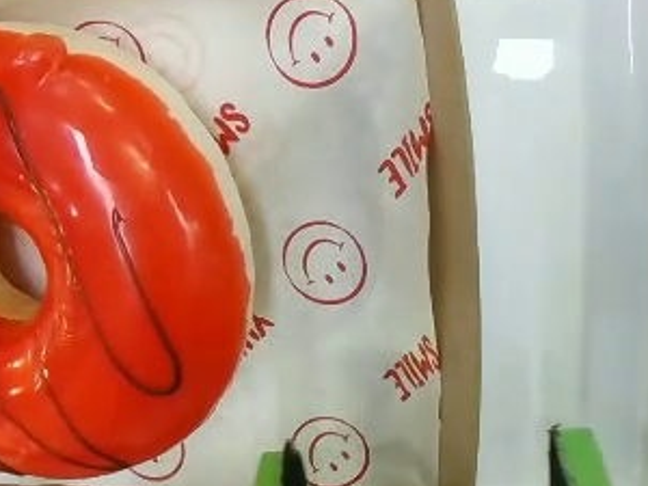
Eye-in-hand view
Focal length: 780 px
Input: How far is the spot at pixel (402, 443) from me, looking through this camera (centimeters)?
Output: 16.6 centimeters.
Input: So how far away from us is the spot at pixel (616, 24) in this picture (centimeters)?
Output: 13.4 centimeters.
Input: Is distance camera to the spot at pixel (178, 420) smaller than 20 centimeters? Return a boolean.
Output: True
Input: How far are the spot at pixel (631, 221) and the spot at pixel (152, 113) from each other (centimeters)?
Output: 9.1 centimeters.
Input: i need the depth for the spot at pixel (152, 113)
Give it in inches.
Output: 5.1 inches.
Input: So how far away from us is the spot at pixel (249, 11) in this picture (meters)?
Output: 0.145 meters.
